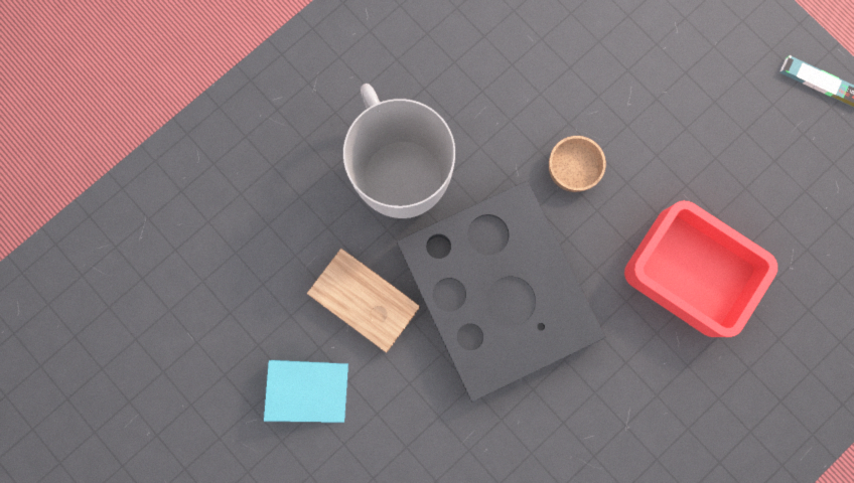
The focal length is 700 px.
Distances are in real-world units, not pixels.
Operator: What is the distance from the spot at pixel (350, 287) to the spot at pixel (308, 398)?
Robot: 11.0 centimeters
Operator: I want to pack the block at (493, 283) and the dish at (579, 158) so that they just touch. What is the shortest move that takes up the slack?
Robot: 2.6 centimeters
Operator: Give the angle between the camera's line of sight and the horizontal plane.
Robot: 82°
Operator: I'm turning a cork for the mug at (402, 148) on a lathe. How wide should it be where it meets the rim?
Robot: 9.2 centimeters
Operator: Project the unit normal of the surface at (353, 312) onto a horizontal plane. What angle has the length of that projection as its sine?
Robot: 0°
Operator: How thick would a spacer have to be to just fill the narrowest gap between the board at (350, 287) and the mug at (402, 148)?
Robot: 4.9 centimeters
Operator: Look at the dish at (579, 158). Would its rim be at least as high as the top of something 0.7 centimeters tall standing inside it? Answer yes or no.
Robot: Yes
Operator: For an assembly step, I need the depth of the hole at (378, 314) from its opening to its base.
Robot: 0.3 centimeters
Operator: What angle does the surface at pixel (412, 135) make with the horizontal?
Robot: 80°
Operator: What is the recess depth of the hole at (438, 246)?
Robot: 2.0 centimeters
